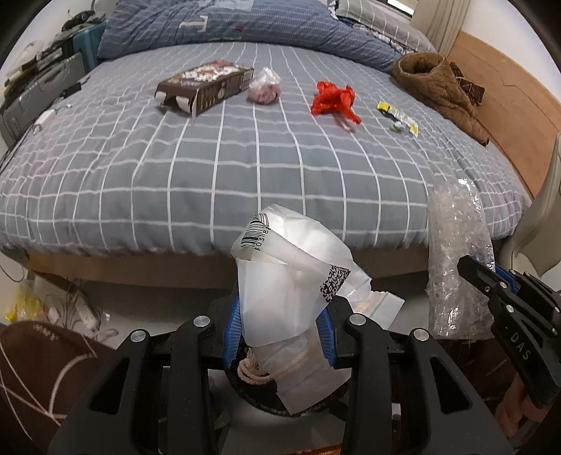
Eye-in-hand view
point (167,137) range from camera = 23.2 centimeters
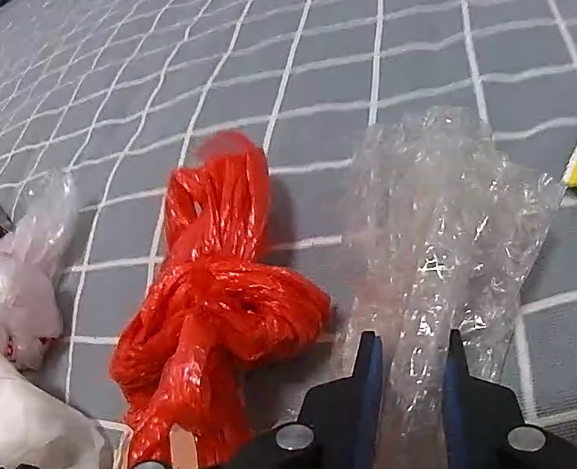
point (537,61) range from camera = 18.9 centimeters
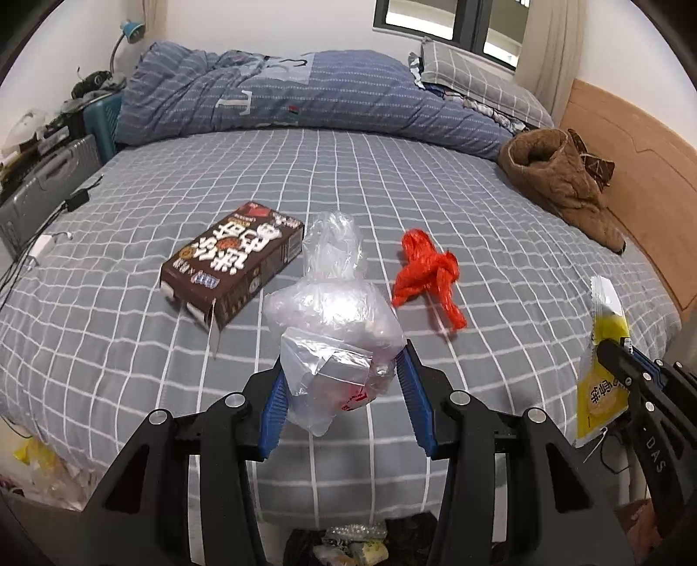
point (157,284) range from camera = 27.1 centimeters
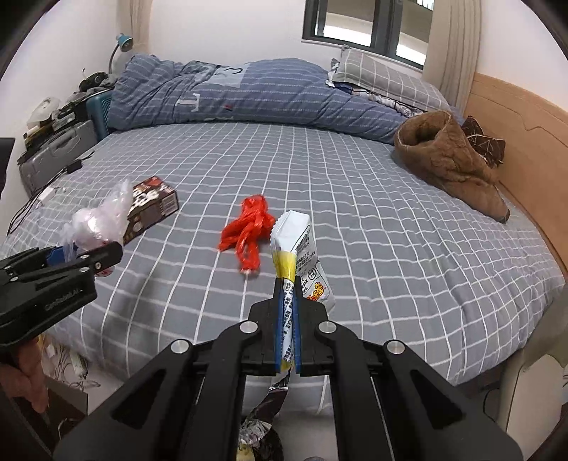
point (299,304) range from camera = 9.4 centimeters
